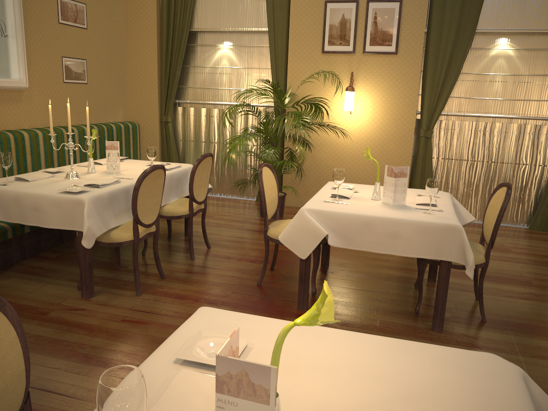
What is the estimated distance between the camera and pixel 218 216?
5.82 metres

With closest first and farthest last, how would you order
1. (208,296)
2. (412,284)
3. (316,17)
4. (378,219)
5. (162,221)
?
1. (378,219)
2. (208,296)
3. (412,284)
4. (162,221)
5. (316,17)

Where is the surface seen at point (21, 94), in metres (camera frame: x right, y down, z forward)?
(-2.64, -1.16, 4.97)

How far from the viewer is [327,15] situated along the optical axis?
5841mm

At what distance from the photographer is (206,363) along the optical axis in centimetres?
127

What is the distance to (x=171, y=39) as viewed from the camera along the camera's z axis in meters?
6.44

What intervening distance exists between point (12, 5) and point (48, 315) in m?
3.36

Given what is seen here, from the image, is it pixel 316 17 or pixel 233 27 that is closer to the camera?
pixel 316 17

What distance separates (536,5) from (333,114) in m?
2.56

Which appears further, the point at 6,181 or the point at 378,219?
the point at 6,181

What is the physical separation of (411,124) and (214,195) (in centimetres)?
292

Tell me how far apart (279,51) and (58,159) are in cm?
300

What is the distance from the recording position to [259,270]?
410 centimetres

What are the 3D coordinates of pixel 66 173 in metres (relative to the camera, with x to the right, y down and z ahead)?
(-1.78, -0.27, 4.06)

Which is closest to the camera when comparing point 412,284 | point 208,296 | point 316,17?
point 208,296

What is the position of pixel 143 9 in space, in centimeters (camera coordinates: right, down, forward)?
(-178, -268, 649)

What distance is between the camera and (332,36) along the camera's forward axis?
5.88 metres

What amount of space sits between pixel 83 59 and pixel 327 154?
3257 mm

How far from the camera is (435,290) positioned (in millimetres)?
3818

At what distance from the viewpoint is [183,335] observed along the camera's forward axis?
1.45 m

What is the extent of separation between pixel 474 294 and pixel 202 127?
14.6ft

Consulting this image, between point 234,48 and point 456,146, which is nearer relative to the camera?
point 456,146

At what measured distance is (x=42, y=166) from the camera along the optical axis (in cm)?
510
